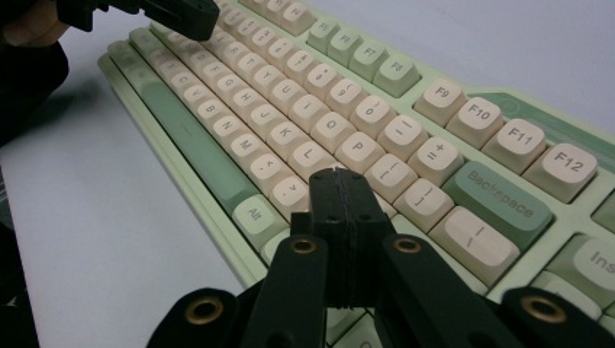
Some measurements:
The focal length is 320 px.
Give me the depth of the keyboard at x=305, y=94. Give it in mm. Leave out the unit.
172

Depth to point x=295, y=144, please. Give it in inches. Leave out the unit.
6.1

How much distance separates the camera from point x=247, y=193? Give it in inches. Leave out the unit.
5.7

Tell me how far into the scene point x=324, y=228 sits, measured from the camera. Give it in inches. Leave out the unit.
2.8

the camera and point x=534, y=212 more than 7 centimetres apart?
Yes

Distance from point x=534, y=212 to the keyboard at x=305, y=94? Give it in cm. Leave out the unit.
11.7

